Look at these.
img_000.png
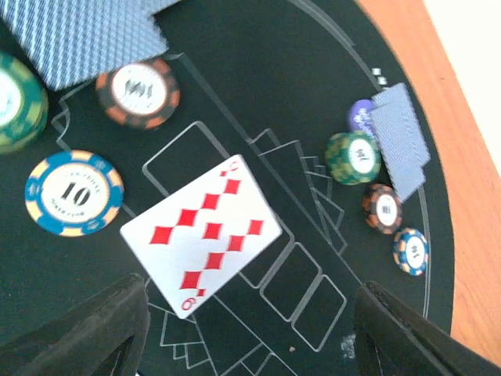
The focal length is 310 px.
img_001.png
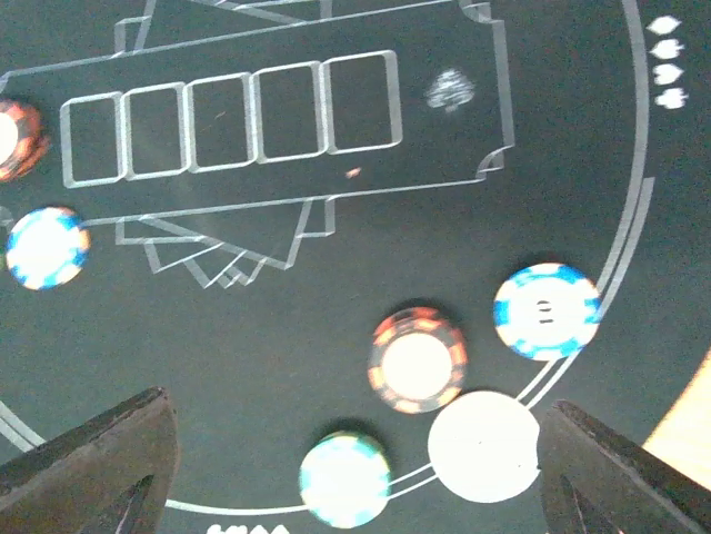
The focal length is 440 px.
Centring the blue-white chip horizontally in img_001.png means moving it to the left.
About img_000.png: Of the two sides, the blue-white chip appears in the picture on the left.
